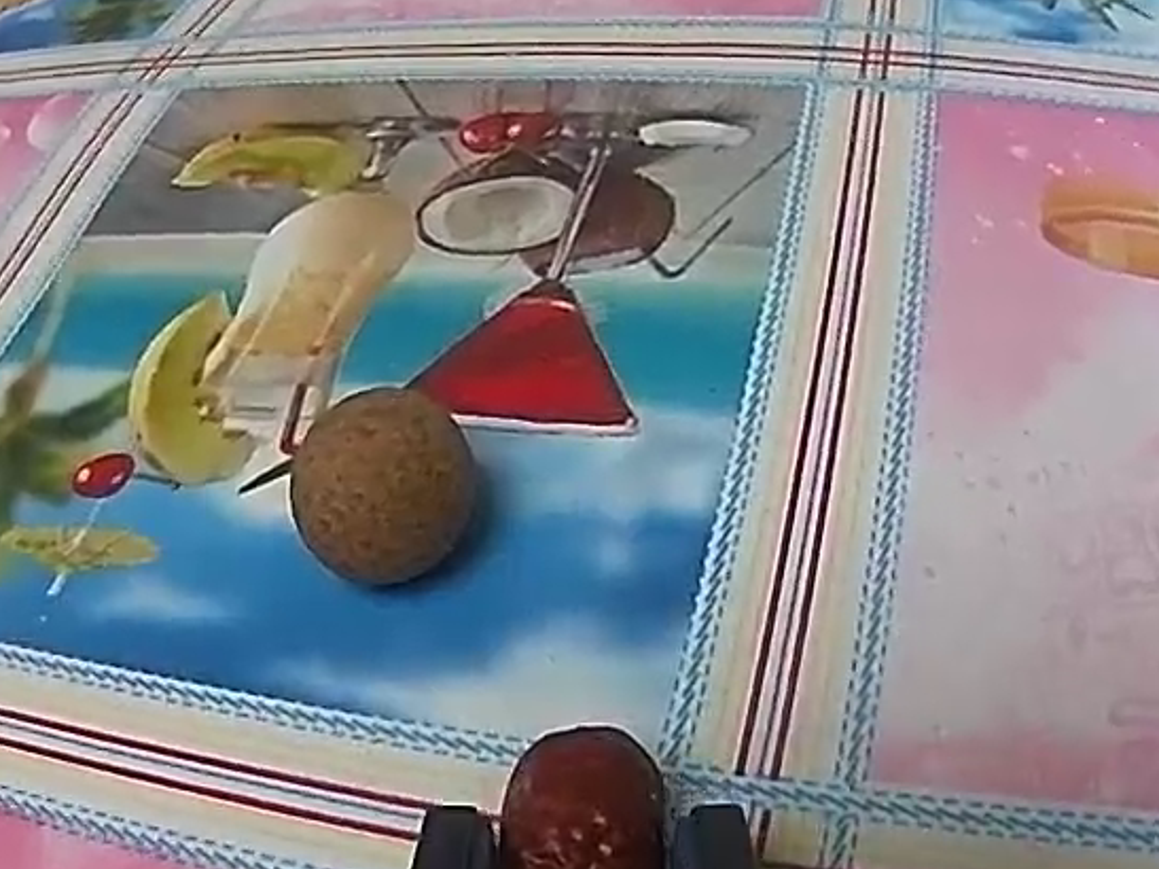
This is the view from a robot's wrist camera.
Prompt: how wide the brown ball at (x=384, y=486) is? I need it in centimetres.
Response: Around 2cm, I'd say.

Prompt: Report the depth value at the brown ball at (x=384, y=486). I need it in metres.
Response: About 0.15m.

